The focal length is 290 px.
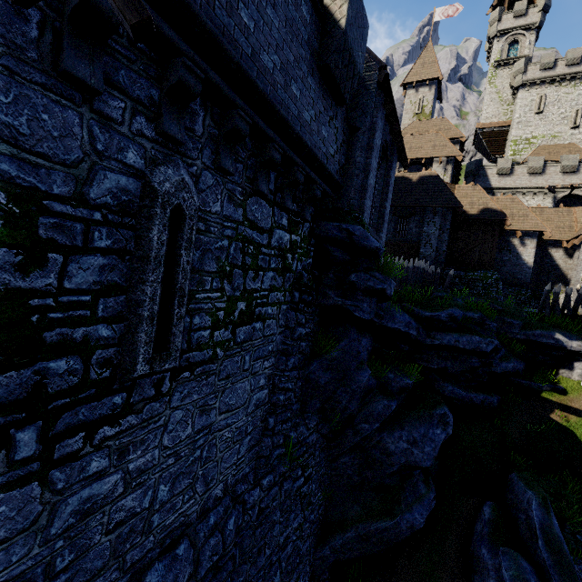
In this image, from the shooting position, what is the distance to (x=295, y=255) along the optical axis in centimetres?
707

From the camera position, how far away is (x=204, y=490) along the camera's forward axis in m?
5.23

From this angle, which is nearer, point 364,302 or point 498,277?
point 364,302

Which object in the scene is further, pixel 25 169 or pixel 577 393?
pixel 577 393

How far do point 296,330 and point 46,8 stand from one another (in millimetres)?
6377

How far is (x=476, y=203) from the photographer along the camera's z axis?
21.8 metres

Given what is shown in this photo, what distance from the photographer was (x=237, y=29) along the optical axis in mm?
3838

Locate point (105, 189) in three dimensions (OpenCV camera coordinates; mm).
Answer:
(-1944, -1065, 3057)

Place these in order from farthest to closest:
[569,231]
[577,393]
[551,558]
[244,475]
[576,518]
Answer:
[569,231] → [577,393] → [576,518] → [551,558] → [244,475]

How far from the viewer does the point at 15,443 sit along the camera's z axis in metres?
2.68

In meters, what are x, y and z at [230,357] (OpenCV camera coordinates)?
(-1.11, 1.23, 5.36)

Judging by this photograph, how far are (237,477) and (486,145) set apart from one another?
54.7 m

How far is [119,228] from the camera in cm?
324

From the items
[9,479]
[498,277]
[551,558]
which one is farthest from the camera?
[498,277]

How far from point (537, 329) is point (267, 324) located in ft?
49.3

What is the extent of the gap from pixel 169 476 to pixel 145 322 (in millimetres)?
2598

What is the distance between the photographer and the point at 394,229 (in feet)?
69.5

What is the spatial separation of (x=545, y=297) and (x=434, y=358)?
403 inches

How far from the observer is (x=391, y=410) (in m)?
9.89

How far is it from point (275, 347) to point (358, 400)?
435cm

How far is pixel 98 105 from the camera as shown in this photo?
289 cm

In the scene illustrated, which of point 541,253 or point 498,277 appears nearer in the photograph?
point 498,277

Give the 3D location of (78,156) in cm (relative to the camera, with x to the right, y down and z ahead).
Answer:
(-204, -129, 280)
